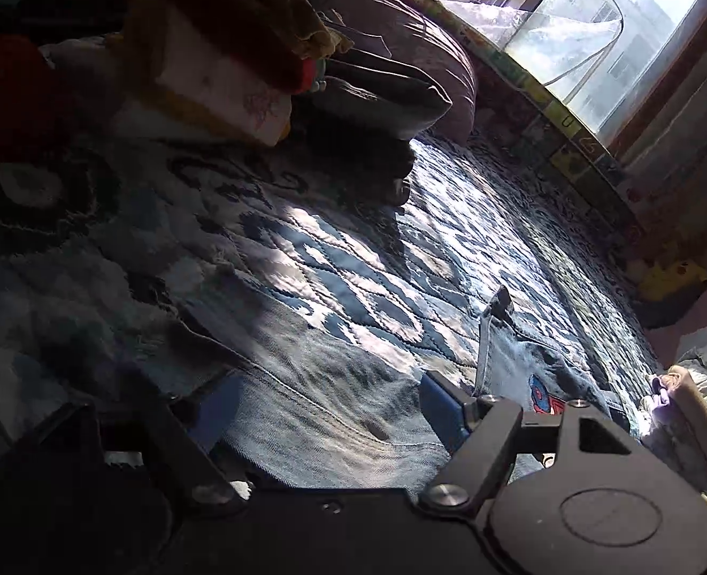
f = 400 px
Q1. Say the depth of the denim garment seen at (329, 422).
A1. around 243 millimeters

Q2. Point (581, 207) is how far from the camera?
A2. around 1707 millimeters

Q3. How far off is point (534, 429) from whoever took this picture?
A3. around 87 millimeters

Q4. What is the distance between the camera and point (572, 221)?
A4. around 1682 millimeters

